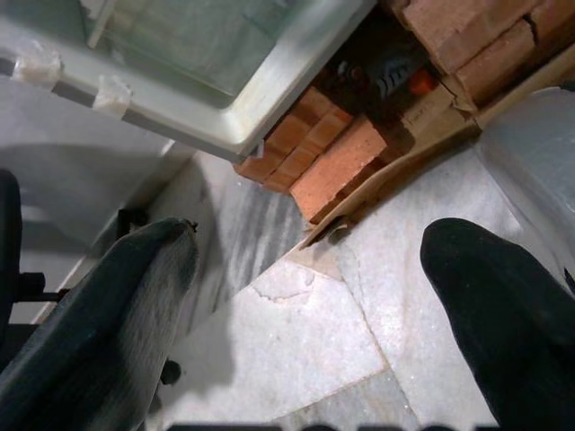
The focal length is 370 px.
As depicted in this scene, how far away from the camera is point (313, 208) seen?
0.698m

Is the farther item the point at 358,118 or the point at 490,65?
the point at 358,118

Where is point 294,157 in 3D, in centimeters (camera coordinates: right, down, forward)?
(1.1, -11.5, 68.3)

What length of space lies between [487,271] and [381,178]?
565 millimetres

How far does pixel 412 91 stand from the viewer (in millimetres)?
653

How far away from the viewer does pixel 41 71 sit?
1.276 ft

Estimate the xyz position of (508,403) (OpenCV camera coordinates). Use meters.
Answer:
(0.043, 0.036, 0.070)

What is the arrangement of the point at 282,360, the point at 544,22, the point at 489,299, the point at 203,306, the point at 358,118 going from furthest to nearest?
the point at 203,306, the point at 282,360, the point at 358,118, the point at 544,22, the point at 489,299

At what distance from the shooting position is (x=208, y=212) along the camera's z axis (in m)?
1.025

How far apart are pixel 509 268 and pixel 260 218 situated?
81.7 cm

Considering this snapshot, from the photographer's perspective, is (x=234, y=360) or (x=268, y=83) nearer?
(x=268, y=83)

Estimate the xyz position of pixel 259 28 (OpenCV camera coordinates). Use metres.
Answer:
(-0.044, -0.289, 0.544)

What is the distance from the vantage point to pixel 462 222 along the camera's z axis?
91mm

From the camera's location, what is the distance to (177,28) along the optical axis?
0.495 metres

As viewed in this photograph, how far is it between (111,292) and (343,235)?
2.208 ft

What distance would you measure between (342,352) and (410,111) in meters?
0.459

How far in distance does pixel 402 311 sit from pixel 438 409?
152 mm

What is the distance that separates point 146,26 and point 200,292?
0.682 m

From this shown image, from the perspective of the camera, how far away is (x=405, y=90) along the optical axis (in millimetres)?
664

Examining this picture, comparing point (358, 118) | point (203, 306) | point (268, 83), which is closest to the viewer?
point (268, 83)

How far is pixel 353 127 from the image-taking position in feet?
2.168

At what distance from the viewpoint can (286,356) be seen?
2.484 feet

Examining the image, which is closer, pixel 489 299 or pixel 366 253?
pixel 489 299
